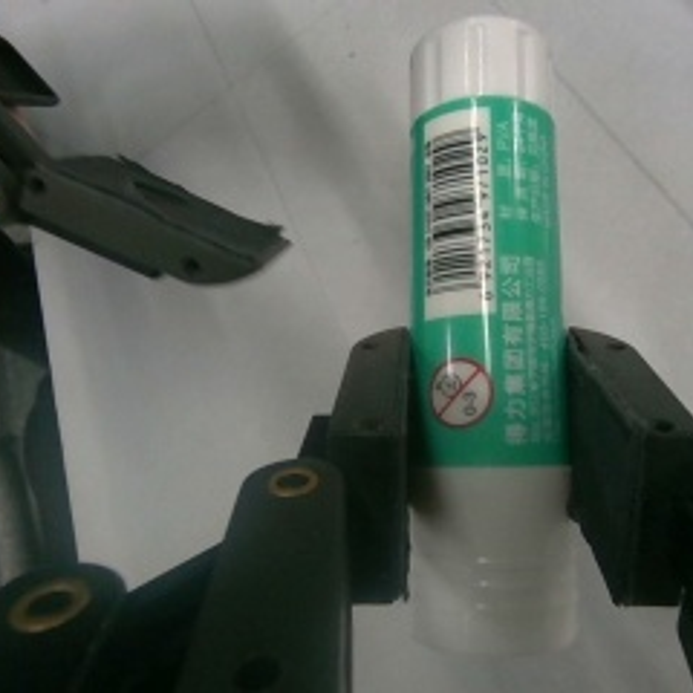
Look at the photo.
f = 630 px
Q: If the barcode were pushed a little toward the right edge of the frame, would it get farther from the centre?
A: yes
Q: If you push the barcode toward the centre of the photo, on which side of it are you, right or left?
A: right
